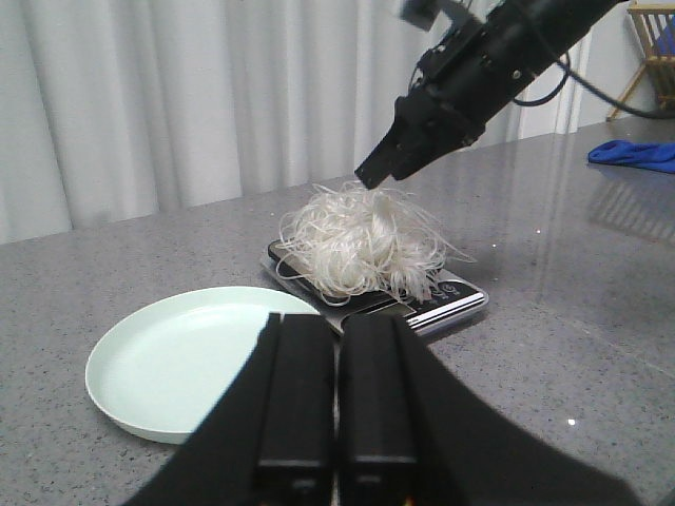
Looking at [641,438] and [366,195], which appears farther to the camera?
[366,195]

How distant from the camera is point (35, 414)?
36.8 cm

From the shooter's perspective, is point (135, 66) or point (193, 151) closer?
point (135, 66)

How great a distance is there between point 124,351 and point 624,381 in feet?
1.281

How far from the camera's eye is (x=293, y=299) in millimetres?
468

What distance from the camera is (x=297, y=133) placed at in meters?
0.832

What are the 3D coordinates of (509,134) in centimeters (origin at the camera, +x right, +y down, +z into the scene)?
(37.6, -20.9, 113.8)

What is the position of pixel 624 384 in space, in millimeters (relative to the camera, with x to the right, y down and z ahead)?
(215, 116, 391)

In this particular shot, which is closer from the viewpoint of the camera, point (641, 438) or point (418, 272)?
point (641, 438)

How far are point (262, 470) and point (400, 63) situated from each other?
91.0cm

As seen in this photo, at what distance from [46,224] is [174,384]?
39.3cm

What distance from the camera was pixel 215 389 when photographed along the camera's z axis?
1.262ft

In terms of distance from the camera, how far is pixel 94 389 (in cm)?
36.5

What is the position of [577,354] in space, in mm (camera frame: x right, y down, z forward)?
(195, 102, 426)

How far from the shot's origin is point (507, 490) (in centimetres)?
6.0

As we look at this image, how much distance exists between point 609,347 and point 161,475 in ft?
1.477

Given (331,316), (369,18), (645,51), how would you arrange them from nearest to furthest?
1. (331,316)
2. (369,18)
3. (645,51)

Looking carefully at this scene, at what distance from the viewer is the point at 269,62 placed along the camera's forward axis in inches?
31.04

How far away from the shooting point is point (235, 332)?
453 millimetres

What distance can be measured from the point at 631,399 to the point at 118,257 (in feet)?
1.731

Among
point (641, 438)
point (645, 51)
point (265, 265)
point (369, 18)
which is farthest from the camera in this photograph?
point (645, 51)

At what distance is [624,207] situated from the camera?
2.441 ft

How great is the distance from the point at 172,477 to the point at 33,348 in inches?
17.75
